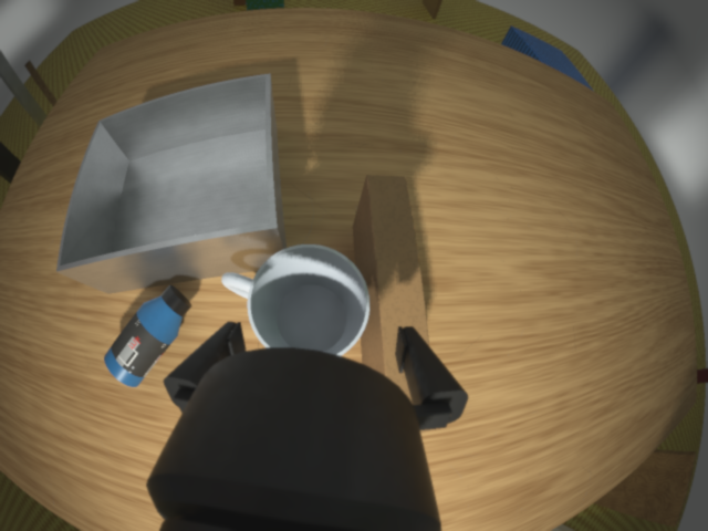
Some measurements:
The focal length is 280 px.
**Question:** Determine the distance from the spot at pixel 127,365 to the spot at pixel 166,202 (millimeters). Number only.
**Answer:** 187

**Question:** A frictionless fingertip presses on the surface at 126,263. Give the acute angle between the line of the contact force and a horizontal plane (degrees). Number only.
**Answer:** 0

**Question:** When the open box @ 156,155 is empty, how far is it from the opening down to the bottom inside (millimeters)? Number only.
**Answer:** 84

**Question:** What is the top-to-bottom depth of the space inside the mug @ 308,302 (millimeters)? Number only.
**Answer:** 86

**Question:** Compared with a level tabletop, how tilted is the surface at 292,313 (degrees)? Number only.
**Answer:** 0

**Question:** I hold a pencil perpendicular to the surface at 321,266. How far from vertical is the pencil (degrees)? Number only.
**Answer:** 87

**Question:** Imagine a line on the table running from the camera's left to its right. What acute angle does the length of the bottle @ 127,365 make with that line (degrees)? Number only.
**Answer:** 51

